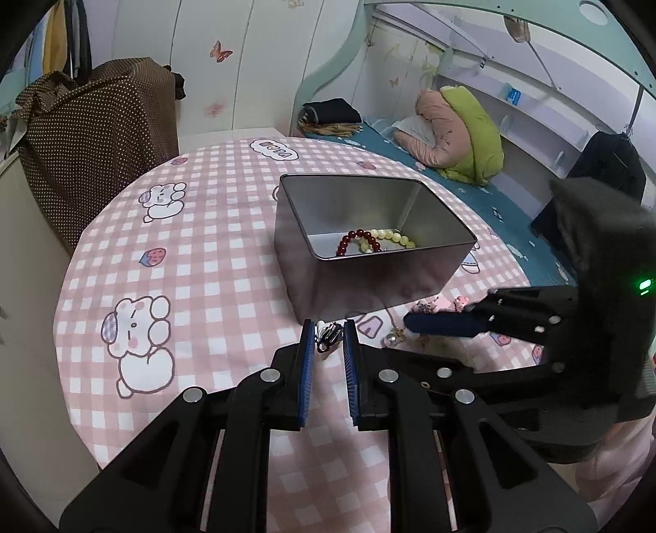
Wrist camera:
Q1. Report the depth value at the spot at (471, 203). (in cm)
A1. Roughly 113.2 centimeters

Q2. Distance of the spot at (368, 124) from the lens (cm)?
A2. Roughly 162.7 centimeters

Q3. Which object lies further away from the lens, the spot at (368, 305) or the spot at (411, 253)?
A3. The spot at (368, 305)

Q4. What's the distance between the spot at (471, 203) and the spot at (368, 305) (cm)?
A4. Roughly 123.5 centimeters

Q5. depth of the spot at (430, 175) relative to the spot at (398, 341), how much more
(in cm)
A5. Roughly 105.6 centimeters

Q6. What is the Euclidean distance between the spot at (428, 292) and the spot at (368, 124) (cm)?
A6. Roughly 176.8 centimeters

Q7. How far away from the viewer does the spot at (428, 292) sit (cm)?
A7. Roughly 21.3 centimeters

